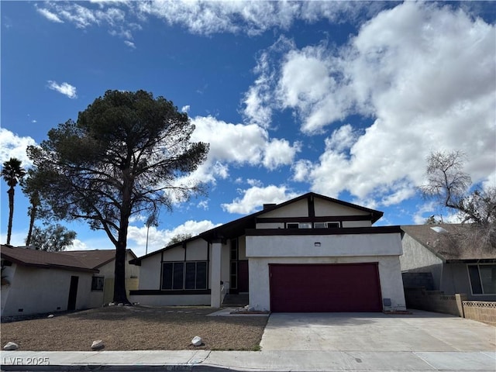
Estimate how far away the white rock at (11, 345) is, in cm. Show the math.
Endpoints: (3, 346), (18, 346)
True size ≈ 37.2 cm
Size in pixels = 18 - 3 = 15 px
Focal length ≈ 360 px
Depth = focal length × true size / size in pixels = 360 × 37.2 / 15 = 892.8 cm
